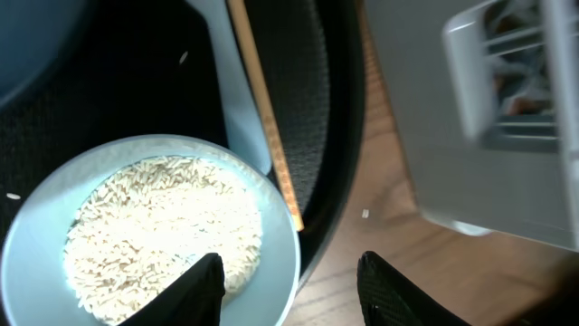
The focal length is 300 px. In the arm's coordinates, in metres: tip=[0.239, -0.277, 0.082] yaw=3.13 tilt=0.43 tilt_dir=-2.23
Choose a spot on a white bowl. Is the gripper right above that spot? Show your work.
White bowl: at (39, 299)
Where the gripper would land: (253, 205)
Offset right in the picture: about -0.097 m
Offset up in the picture: about -0.029 m
Picture right, in the arm's axes = (cos(yaw), sin(yaw)) = (cos(3.13), sin(3.13)) = (-1.000, 0.012)
Picture up, in the arm's axes = (-sin(yaw), cos(yaw)) = (-0.012, -1.000)
Move = offset right * picture right + offset up * picture up = -0.097 * (-1.000, 0.012) + (-0.029) * (-0.012, -1.000) = (0.097, 0.028) m
New position = tip + move = (0.239, -0.277) + (0.097, 0.028) = (0.336, -0.249) m
Distance to move = sqrt(0.097^2 + 0.028^2) = 0.101 m
Lined up (within 0.02 m)? 0.101 >= 0.02, so no
